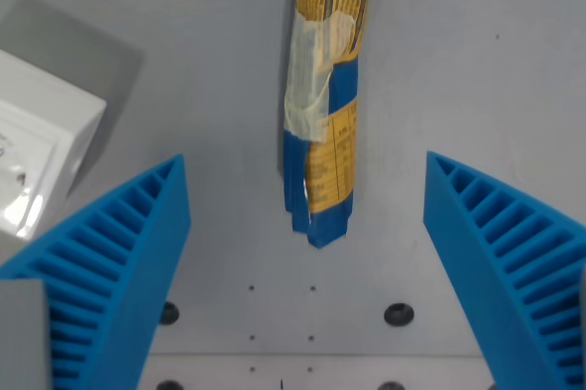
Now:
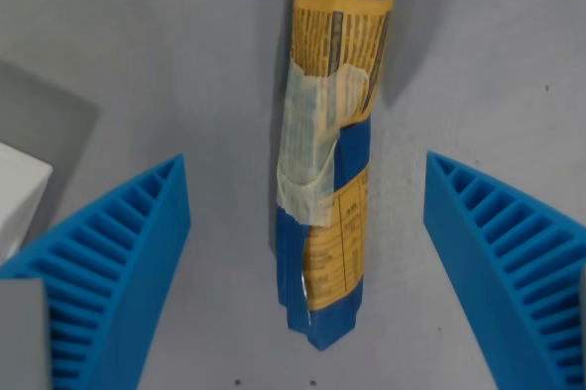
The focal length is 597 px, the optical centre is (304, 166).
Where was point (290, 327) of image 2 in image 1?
[293, 229]
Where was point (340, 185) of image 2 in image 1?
[334, 110]
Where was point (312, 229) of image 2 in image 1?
[312, 144]
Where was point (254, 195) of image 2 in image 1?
[265, 126]
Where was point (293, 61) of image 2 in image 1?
[297, 11]
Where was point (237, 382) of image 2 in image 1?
[250, 288]
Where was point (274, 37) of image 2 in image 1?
out of view
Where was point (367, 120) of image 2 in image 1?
[355, 59]
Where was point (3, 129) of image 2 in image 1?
[67, 70]
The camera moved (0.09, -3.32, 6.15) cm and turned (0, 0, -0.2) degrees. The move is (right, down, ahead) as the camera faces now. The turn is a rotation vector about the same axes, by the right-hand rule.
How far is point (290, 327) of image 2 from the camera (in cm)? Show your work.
In image 1: (293, 229)
Lens distortion: small
With the camera's turn undone = (293, 229) rotated by (0, 0, 0.2) degrees = (293, 229)
Shift in y = 229 - 327 = -98 px
Pixels from centre = 229 - 166 = 63 px
Depth = (focal length · move down - pixels from centre · move ahead) / shift = (597 · (-3.32) - 63 · 6.15) / (-98) = (-1982.04 - 387.45) / (-98) = -2369.49 / (-98) = 24.2 cm
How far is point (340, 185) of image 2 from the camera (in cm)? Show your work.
In image 1: (334, 110)
Lens distortion: small
With the camera's turn undone = (334, 110) rotated by (0, 0, 0.2) degrees = (334, 110)
Shift in y = 110 - 185 = -75 px
Pixels from centre = 110 - 166 = -56 px
Depth = (focal length · move down - pixels from centre · move ahead) / shift = (597 · (-3.32) - (-56) · 6.15) / (-75) = (-1982.04 - (-344.4)) / (-75) = -1637.64 / (-75) = 21.8 cm
